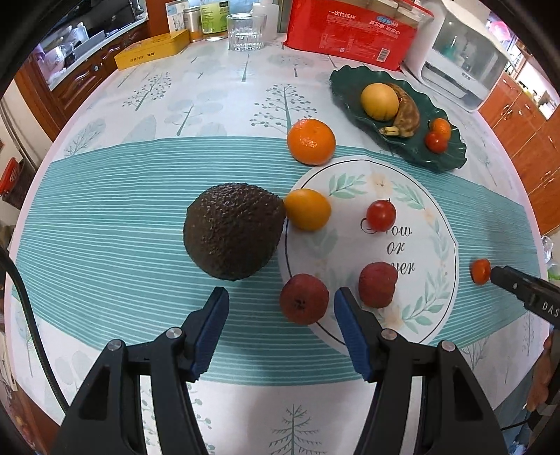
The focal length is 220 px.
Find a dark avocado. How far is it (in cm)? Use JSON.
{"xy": [234, 225], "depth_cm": 11.2}
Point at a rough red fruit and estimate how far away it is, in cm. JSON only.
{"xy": [304, 297], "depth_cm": 12.9}
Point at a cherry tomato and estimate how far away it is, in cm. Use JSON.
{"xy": [382, 212], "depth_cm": 16.6}
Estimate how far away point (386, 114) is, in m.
0.220
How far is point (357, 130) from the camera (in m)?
0.233
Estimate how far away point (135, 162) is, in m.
0.192
